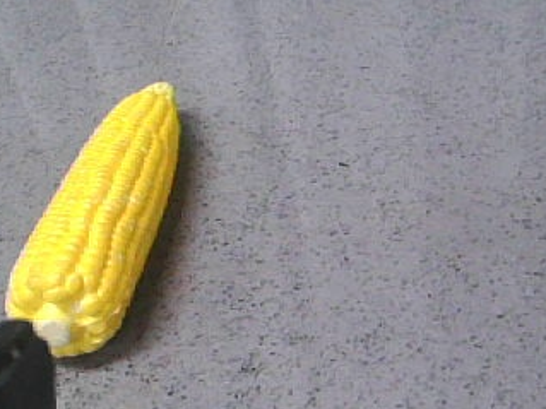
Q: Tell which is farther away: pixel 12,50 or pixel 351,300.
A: pixel 12,50
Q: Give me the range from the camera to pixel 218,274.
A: 386 millimeters
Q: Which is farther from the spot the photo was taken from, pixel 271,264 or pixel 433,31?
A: pixel 433,31
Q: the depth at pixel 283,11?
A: 579 millimeters
